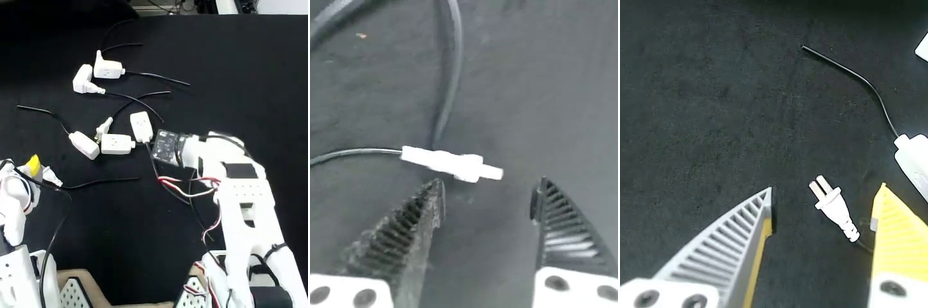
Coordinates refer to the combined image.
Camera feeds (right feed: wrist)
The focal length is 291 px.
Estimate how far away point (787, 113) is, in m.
0.255
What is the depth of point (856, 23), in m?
0.292
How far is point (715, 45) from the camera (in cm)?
27.8
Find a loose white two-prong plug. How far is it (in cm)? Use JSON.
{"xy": [833, 206], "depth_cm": 21.8}
